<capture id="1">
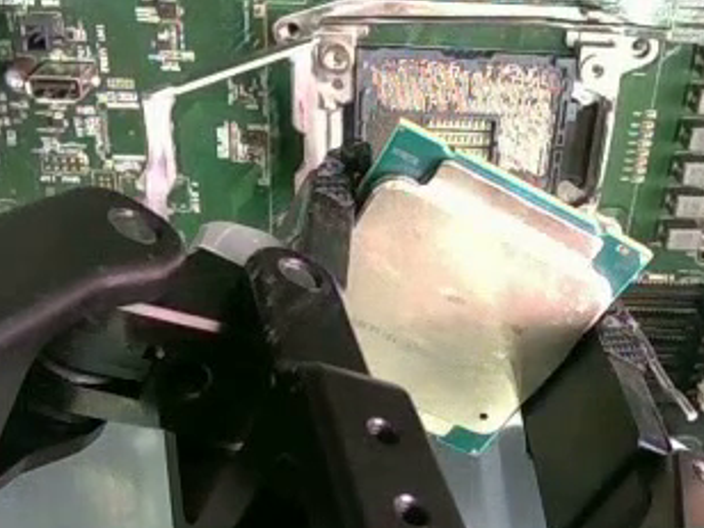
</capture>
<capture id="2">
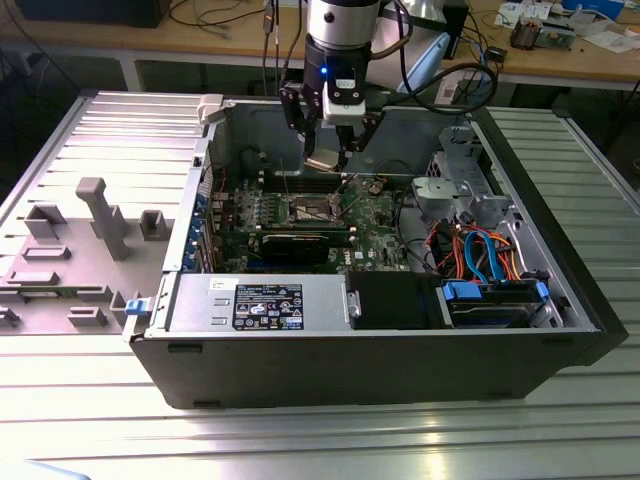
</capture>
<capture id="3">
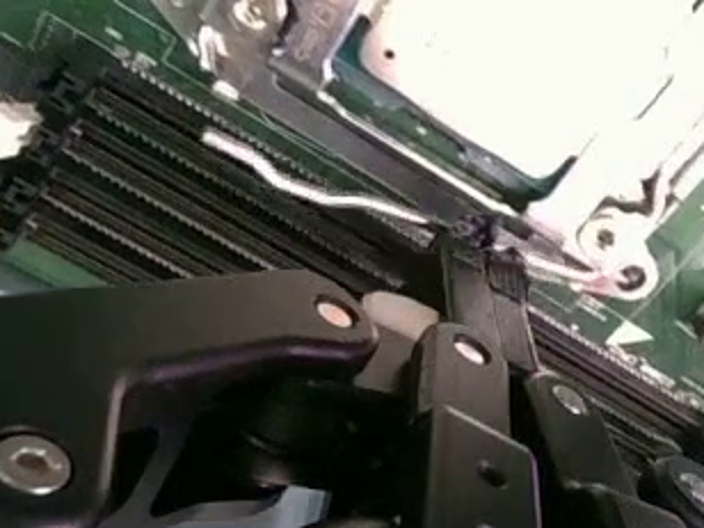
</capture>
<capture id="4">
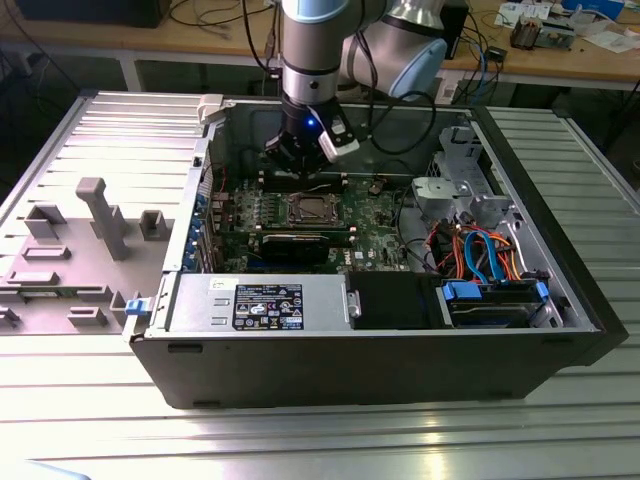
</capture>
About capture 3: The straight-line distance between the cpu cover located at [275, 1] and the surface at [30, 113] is 4.2 cm.
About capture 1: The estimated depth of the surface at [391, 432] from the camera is 8.9 cm.
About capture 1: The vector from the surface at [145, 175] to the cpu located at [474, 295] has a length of 15.4 cm.
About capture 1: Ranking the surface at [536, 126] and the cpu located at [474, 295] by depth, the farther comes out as the surface at [536, 126].
